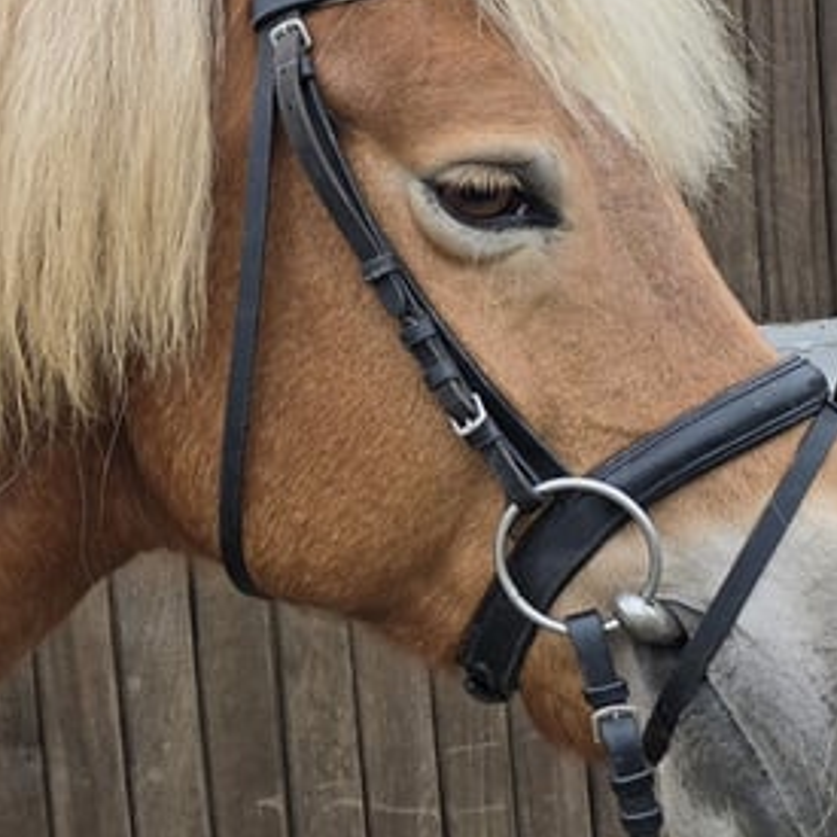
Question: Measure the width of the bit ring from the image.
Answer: approx. 75 millimeters

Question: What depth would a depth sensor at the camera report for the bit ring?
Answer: approx. 815 millimeters

